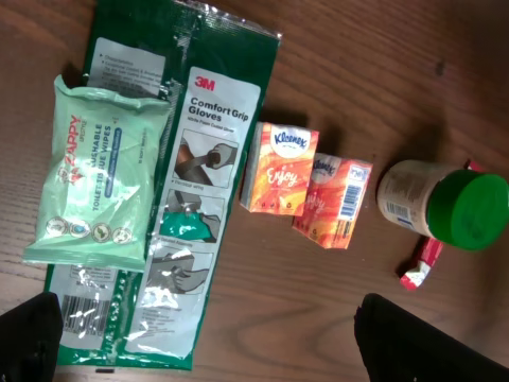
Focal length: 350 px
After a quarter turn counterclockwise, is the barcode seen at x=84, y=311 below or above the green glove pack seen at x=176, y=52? below
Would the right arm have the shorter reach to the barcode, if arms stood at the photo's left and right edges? no
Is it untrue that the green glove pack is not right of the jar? no
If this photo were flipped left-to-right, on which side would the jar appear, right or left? left
